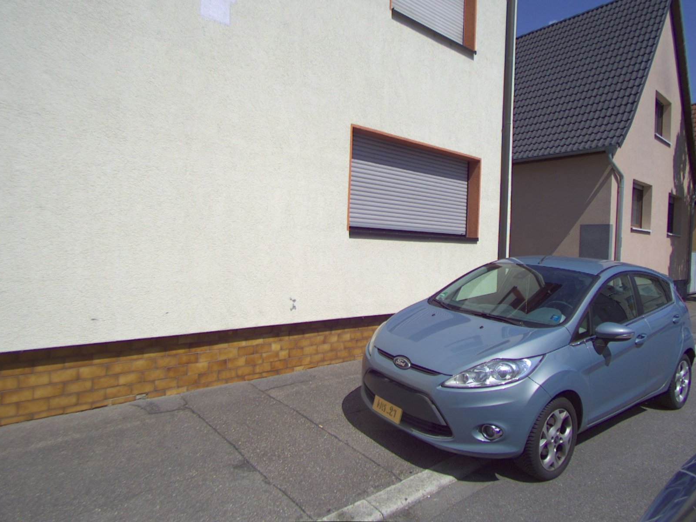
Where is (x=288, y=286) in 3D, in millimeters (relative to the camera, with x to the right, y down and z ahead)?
(-660, 265, 4740)

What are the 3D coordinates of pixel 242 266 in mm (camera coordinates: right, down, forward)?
(-1077, 58, 4376)

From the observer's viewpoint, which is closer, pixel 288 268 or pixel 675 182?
pixel 288 268

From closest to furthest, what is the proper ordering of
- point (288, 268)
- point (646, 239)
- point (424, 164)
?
point (288, 268), point (424, 164), point (646, 239)

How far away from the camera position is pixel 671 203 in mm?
13990

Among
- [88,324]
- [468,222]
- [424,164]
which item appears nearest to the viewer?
[88,324]

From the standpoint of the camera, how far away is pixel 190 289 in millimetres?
4074

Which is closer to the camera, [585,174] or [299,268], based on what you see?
[299,268]

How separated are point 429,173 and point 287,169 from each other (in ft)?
8.30

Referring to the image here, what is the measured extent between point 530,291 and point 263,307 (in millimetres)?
3077

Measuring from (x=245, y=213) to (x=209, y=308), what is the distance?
98 cm

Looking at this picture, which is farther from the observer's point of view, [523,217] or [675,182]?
[675,182]

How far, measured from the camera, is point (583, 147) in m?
11.0

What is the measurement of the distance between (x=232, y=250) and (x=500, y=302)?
9.66ft

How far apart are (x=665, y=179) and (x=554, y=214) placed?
4164 mm

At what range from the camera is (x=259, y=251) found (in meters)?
4.50

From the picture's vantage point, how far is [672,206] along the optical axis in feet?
46.1

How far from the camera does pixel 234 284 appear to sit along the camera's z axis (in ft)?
14.2

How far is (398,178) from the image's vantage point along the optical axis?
5997 mm

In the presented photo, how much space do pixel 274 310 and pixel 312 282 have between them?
1.84ft

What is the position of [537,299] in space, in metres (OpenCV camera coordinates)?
(2.12, 0.41, 4.85)

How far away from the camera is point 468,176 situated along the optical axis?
6989 millimetres

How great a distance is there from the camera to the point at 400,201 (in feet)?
19.7
